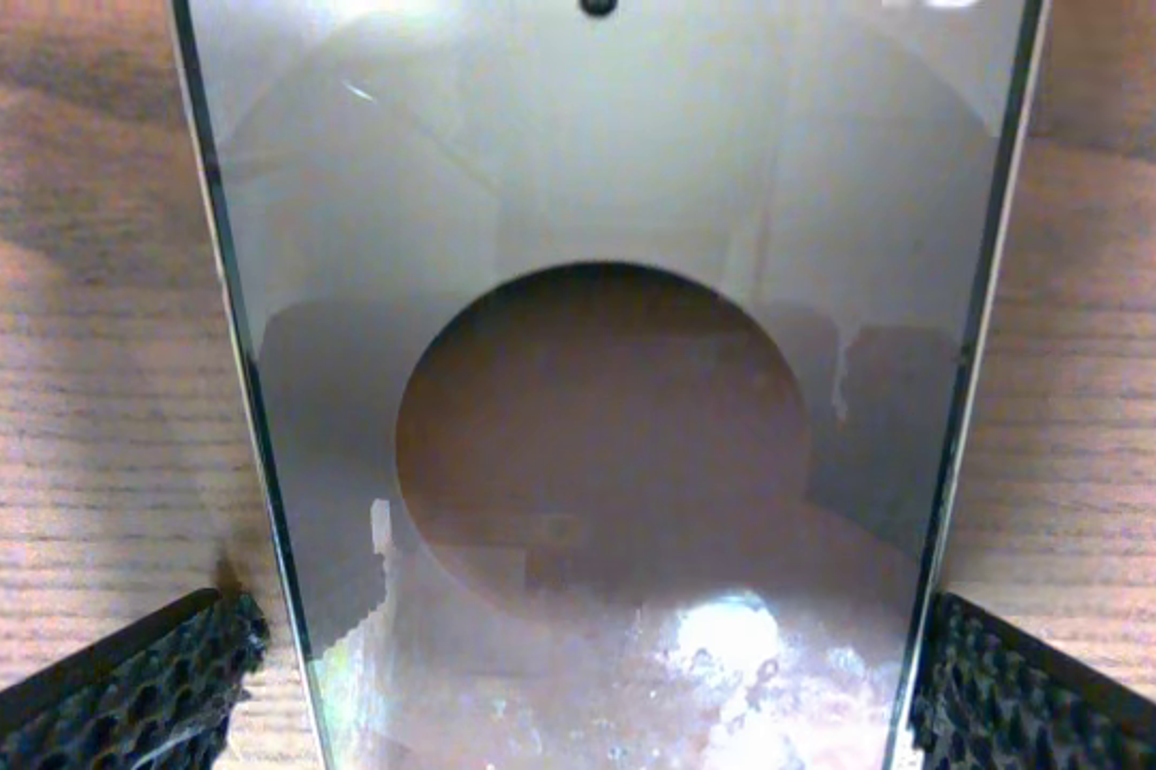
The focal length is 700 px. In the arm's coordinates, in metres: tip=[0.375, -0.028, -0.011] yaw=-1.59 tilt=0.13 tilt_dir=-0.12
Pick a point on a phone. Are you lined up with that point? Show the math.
Phone: pixel (606, 428)
Spot straight below the gripper: (572, 630)
Offset right in the image ~ 0.003 m
Offset up in the image ~ 0.033 m
Image right, in the arm's axes = (cos(yaw), sin(yaw)) = (cos(-1.59), sin(-1.59)) = (-0.019, -1.000)
Image up, in the arm's axes = (-sin(yaw), cos(yaw)) = (1.000, -0.019)
Move = offset right * image right + offset up * image up = 0.003 * (-0.019, -1.000) + 0.033 * (1.000, -0.019) = (0.033, -0.004) m
Target = tip + move = (0.375, -0.028) + (0.033, -0.004) = (0.408, -0.032) m
Distance to move = sqrt(0.033**2 + (-0.004)**2) = 0.033 m
Lined up (within 0.02 m)? 0.033 >= 0.02, so no
